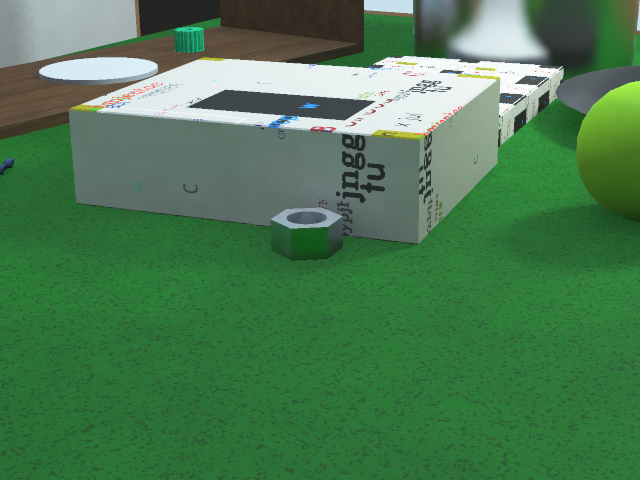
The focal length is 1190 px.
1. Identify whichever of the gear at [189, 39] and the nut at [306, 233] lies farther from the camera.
the gear
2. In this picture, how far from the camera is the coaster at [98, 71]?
approximately 1000 mm
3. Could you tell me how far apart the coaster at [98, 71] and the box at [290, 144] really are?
approximately 418 mm
